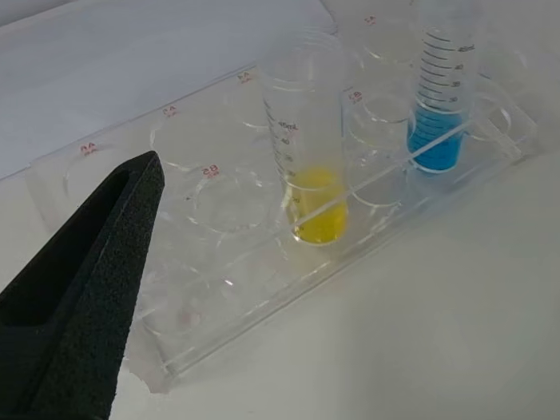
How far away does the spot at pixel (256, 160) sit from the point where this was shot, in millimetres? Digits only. 295
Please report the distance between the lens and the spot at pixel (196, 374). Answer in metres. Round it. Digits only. 0.25
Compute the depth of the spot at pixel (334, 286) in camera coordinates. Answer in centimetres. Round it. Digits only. 27
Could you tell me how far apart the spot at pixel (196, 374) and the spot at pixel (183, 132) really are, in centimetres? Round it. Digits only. 14
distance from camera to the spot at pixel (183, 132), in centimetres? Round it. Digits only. 31
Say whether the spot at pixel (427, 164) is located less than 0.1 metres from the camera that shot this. No
